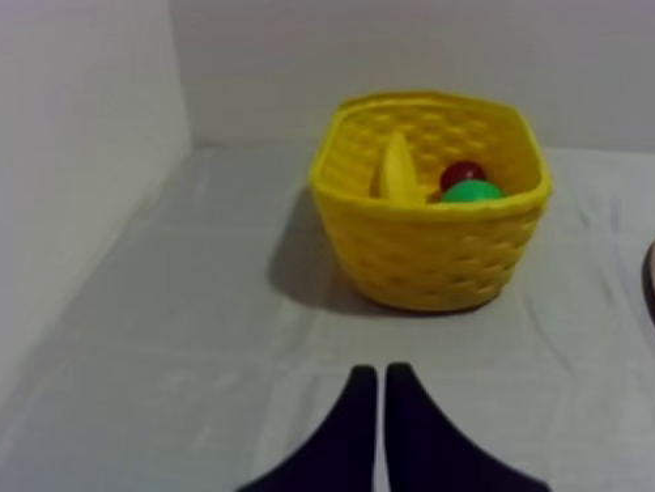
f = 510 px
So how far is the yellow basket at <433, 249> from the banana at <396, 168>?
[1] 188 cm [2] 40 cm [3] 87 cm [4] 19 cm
[4] 19 cm
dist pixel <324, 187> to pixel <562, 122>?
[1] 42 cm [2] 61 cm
[1] 42 cm
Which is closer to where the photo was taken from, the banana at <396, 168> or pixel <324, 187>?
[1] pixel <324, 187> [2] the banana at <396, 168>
[1] pixel <324, 187>
